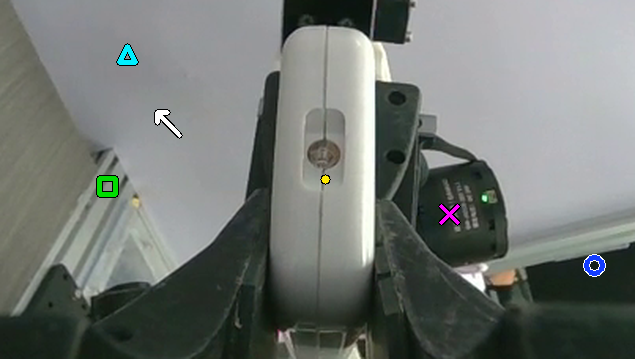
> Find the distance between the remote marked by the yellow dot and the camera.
11.1 centimeters
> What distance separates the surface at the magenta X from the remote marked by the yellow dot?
26.3 centimeters
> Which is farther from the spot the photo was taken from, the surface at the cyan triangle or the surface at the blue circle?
the surface at the blue circle
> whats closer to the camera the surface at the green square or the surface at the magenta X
the surface at the magenta X
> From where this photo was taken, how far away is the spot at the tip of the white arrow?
83.5 centimeters
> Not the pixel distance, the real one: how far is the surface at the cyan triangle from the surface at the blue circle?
72.6 centimeters
